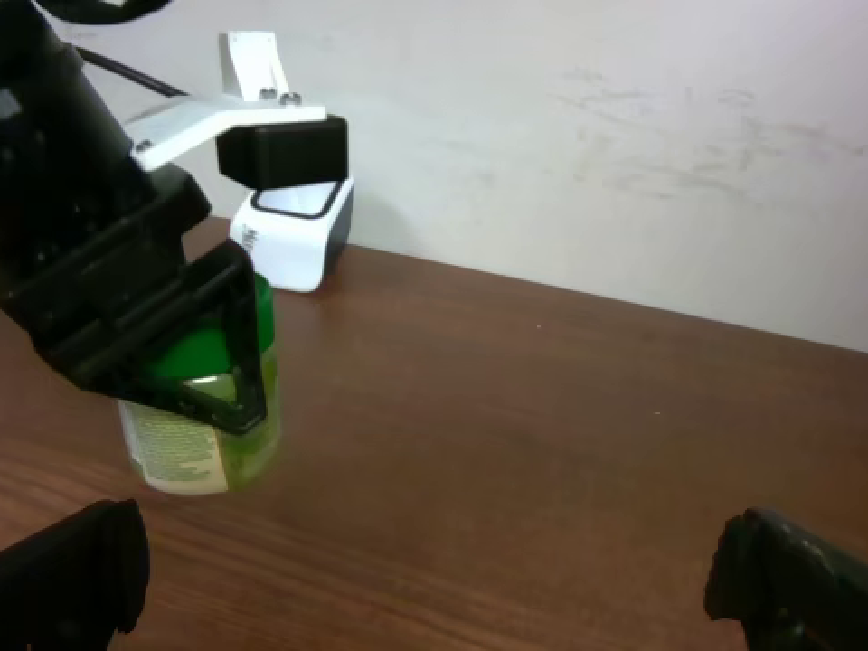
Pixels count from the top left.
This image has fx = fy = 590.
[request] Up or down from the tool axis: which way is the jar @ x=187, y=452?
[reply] down
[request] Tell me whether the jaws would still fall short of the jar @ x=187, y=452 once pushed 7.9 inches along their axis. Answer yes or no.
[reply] no
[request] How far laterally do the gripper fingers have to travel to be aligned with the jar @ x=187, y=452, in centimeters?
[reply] left 9.8
